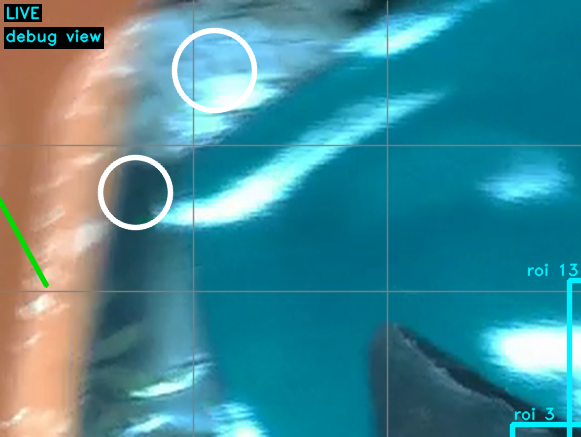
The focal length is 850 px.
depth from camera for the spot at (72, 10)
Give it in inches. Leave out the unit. 13.3
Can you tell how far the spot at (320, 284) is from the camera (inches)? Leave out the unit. 11.0
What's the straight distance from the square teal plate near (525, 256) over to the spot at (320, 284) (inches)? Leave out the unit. 2.5
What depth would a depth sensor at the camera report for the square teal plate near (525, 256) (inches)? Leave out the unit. 10.3
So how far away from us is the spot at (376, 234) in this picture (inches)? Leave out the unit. 11.0
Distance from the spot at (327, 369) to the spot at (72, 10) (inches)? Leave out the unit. 7.1
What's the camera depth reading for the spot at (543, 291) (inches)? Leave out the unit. 10.1
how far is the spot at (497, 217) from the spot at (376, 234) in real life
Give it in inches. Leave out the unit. 1.5
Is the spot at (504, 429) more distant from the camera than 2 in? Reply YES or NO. YES
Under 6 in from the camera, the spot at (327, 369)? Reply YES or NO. NO
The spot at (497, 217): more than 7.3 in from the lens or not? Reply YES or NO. YES
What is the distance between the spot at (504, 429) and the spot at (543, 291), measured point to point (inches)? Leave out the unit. 6.5
